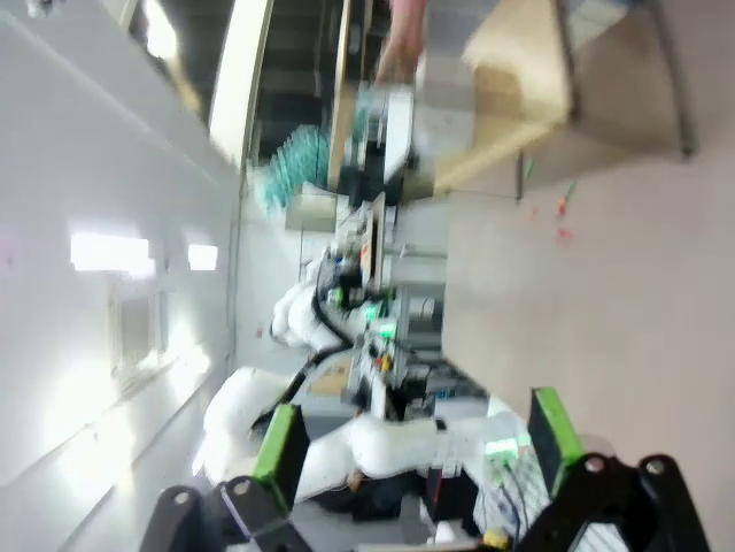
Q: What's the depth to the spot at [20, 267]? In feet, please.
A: The distance between the lens and the spot at [20, 267] is 4.8 ft.
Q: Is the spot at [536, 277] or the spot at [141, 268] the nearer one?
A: Of the two, the spot at [536, 277] and the spot at [141, 268], the one nearest the camera is the spot at [536, 277].
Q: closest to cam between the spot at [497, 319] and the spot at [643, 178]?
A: From the camera's viewpoint, the closer of the spot at [497, 319] and the spot at [643, 178] is the spot at [643, 178].
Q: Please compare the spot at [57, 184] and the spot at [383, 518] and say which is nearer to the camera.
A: Looking at the spot at [57, 184] and the spot at [383, 518], what sits nearer the lens is the spot at [57, 184].
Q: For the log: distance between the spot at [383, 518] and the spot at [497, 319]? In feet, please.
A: As the crow flies, the spot at [383, 518] to the spot at [497, 319] is 8.1 ft.
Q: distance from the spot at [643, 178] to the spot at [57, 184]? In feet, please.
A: Between the spot at [643, 178] and the spot at [57, 184], the distance is 7.5 ft.
